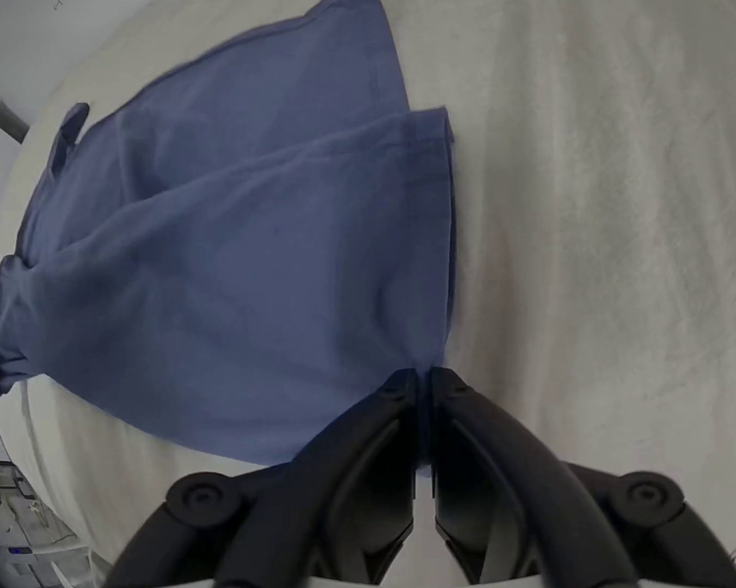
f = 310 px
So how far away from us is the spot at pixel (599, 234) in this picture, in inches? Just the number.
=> 4.5
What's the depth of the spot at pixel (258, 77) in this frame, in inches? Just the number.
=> 7.2
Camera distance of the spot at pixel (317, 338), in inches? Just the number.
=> 5.8
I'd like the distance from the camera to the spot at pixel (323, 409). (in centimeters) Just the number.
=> 14.3
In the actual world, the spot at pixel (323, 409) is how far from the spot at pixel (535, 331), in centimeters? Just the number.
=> 10.3
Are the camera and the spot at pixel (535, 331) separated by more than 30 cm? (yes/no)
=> no
